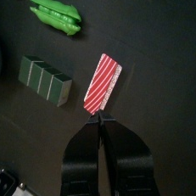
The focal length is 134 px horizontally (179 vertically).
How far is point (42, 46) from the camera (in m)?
0.260
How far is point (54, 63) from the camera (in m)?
0.258
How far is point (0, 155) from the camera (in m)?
0.335
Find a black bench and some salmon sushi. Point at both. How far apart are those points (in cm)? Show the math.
Black bench: at (158, 45), depth ≈ 20.9 cm
Salmon sushi: at (102, 82), depth ≈ 21.1 cm
Offset across the image ≈ 9.9 cm
Depth offset = 21.1 - 20.9 = 0.2 cm
Straight-line distance = √(offset across the image² + depth offset²) = √(9.9² + 0.2²) = 9.9 cm
